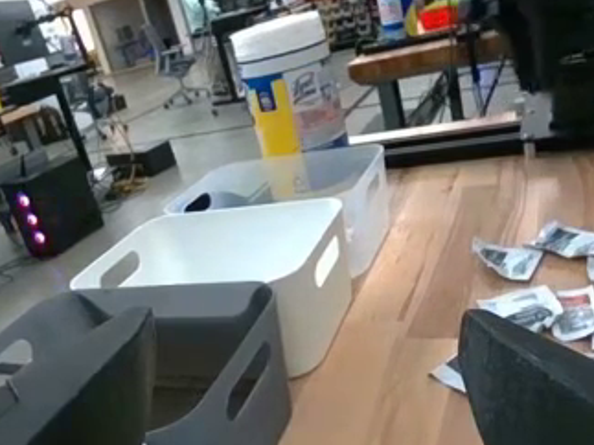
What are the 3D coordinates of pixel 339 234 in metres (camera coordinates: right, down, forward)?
(0.032, 0.010, 0.460)

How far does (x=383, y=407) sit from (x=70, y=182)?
3.430 metres

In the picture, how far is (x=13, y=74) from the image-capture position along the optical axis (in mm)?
3465

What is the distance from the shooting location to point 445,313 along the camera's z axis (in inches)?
17.62

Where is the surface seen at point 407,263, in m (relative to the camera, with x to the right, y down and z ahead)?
(0.097, 0.037, 0.536)

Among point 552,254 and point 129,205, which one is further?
point 129,205

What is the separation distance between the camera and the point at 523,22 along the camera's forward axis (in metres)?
0.545

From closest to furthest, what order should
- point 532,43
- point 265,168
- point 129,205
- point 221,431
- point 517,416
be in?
point 517,416, point 221,431, point 532,43, point 265,168, point 129,205

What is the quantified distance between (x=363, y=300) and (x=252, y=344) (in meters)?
0.191

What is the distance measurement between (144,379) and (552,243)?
0.469 metres

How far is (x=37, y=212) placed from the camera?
3322mm

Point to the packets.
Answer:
(510, 260)

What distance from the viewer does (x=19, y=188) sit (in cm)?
328.6

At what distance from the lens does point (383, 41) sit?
6.432ft

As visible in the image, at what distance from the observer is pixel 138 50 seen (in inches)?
221.15

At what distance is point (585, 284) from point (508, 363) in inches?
15.33

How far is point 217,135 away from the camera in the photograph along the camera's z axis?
16.640 feet

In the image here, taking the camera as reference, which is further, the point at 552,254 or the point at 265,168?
the point at 265,168
